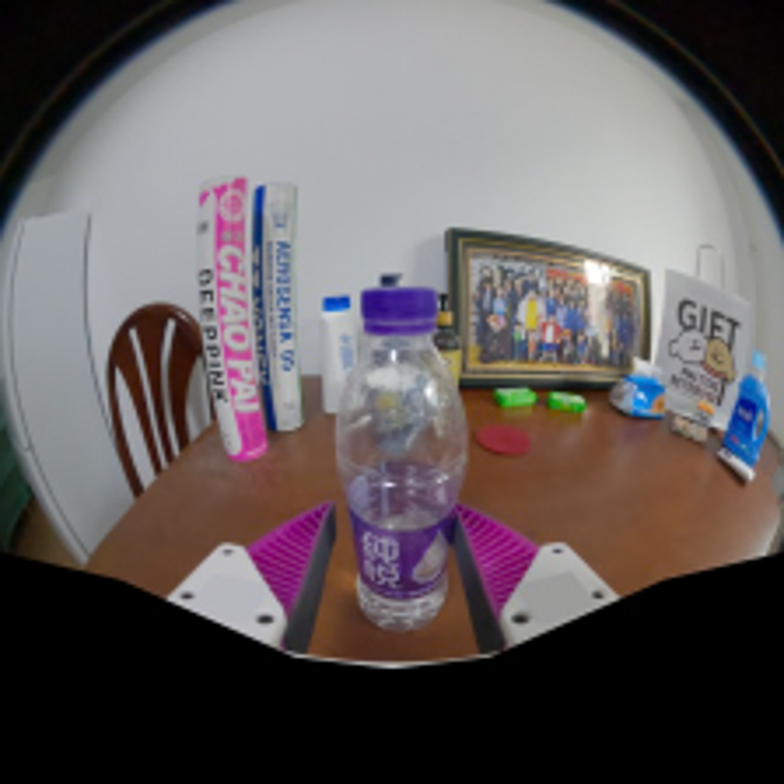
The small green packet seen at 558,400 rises 2.4 centimetres from the table.
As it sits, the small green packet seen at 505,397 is 2.3 centimetres tall.
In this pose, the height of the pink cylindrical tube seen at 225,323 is 36.5 centimetres.
